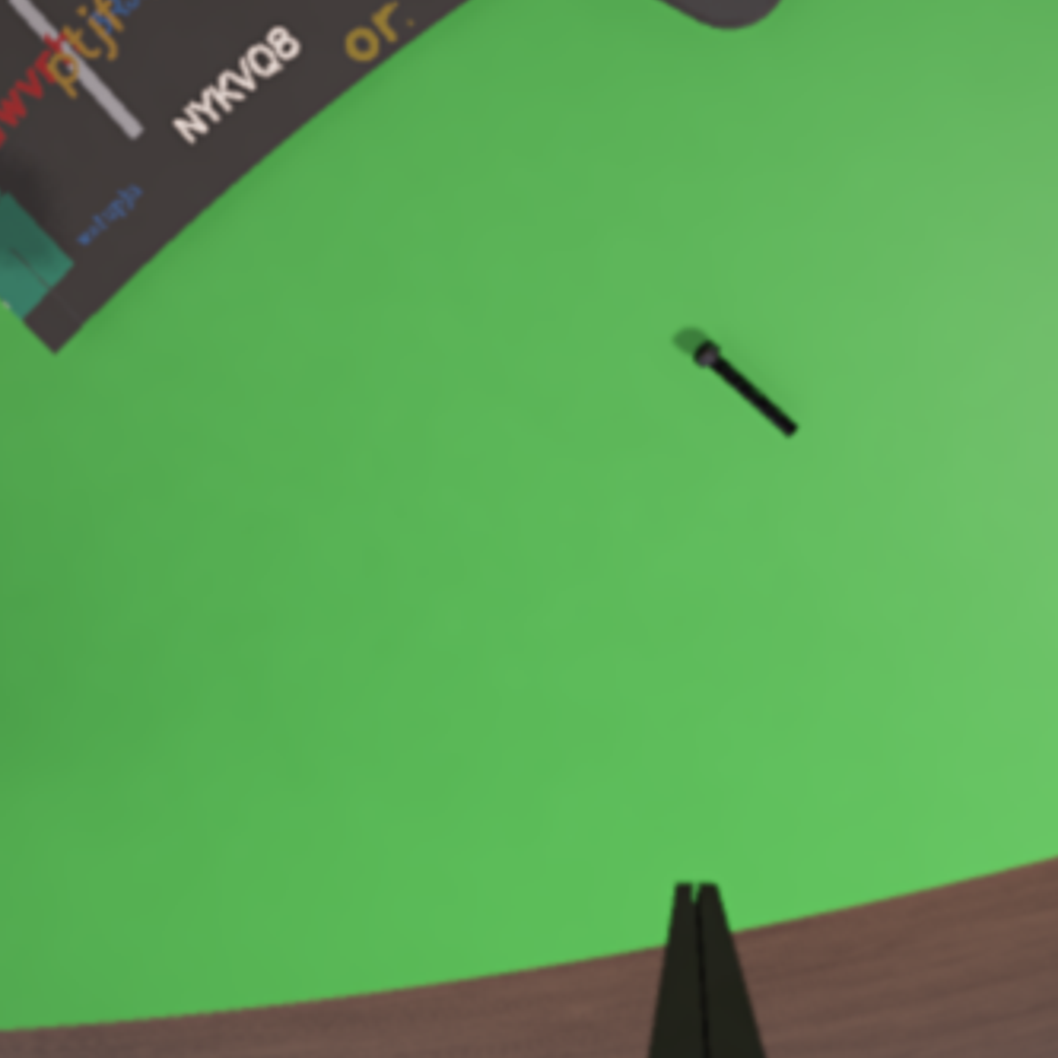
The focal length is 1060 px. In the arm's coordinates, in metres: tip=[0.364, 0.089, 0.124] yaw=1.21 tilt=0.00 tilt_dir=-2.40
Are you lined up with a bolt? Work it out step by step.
Bolt: at (741, 386)
Spot straight below the gripper: (670, 417)
Error right in the image ≈ 0.014 m
Error up in the image ≈ 0.011 m
Image right, in the arm's axes = (cos(yaw), sin(yaw)) = (cos(1.21), sin(1.21)) = (0.353, 0.936)
Image up, in the arm's axes = (-sin(yaw), cos(yaw)) = (-0.936, 0.353)
Move = error right × image right + error up × image up = 0.014 × (0.353, 0.936) + 0.011 × (-0.936, 0.353) = (-0.005, 0.017) m
New position = tip + move = (0.364, 0.089) + (-0.005, 0.017) = (0.359, 0.106) m
Length of the move = √((-0.005)² + 0.017²) = 0.018 m
Lined up (within 0.02 m)? 0.018 < 0.02, so yes
